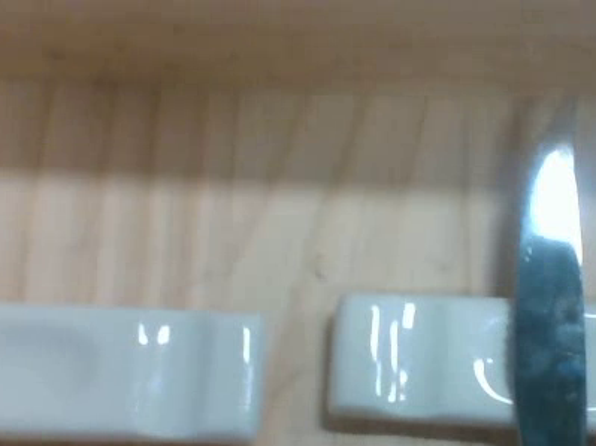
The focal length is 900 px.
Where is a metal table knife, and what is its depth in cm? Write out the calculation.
Location: (547, 305)
Edge pixels: (514, 382), (584, 380)
Span in pixels = sqrt((584 - 514)^2 + (382 - 380)^2) = 70 px
Real span ≈ 1.7 cm
Depth = focal length * real span / span in pixels = 900 * 1.7 / 70 = 21.9 cm
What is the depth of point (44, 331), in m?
0.217
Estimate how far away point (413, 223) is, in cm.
23.9
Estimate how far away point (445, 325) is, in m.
0.222
